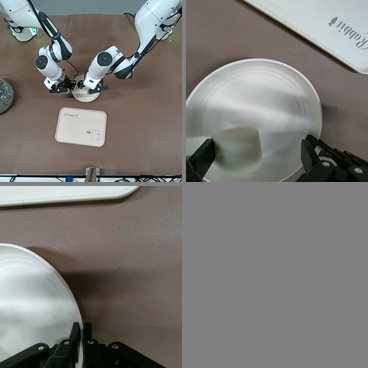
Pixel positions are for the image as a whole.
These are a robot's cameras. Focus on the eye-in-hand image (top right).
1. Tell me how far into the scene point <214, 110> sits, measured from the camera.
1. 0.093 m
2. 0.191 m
2.
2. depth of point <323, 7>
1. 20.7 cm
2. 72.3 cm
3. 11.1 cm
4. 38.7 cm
1.
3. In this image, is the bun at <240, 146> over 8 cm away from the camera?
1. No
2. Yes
2.
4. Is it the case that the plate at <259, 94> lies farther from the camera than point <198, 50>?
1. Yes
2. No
1.
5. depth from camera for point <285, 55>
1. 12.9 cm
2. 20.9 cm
2.
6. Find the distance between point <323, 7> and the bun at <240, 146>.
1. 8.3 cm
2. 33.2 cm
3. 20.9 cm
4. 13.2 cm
3.
